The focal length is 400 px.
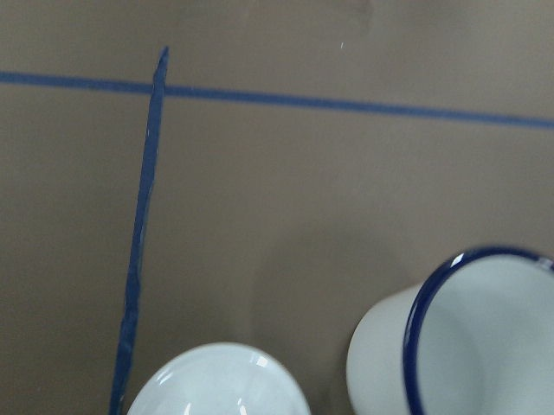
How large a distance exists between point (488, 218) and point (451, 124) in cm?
8.4

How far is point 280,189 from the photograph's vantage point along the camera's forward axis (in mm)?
292

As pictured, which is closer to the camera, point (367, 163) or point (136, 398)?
point (136, 398)

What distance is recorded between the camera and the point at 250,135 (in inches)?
11.97

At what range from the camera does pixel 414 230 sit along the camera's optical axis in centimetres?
29.7

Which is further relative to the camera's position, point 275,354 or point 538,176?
point 538,176

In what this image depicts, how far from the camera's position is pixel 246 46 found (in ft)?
1.090

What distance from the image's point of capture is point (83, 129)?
0.285 meters

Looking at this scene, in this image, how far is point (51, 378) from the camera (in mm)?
229

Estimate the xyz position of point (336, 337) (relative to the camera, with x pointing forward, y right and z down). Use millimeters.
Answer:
(262, 39, 84)

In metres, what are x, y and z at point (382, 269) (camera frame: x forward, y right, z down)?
(0.283, 0.074, 0.042)

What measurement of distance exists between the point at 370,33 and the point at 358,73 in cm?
4.7

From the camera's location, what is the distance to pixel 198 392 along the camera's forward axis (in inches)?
9.28

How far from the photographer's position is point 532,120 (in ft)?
1.148

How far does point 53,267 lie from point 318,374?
178 mm

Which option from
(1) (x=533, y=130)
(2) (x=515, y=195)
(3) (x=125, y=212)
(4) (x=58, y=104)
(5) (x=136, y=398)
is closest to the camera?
(5) (x=136, y=398)

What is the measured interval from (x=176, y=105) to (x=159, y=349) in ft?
0.574

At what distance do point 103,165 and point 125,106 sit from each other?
5.0cm

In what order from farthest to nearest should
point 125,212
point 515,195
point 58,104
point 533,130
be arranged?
point 533,130 → point 515,195 → point 58,104 → point 125,212

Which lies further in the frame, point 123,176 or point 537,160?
point 537,160

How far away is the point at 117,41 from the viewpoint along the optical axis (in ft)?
1.036

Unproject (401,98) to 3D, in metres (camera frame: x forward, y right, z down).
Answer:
(0.337, 0.104, -0.093)

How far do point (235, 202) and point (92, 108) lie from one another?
12.6 cm
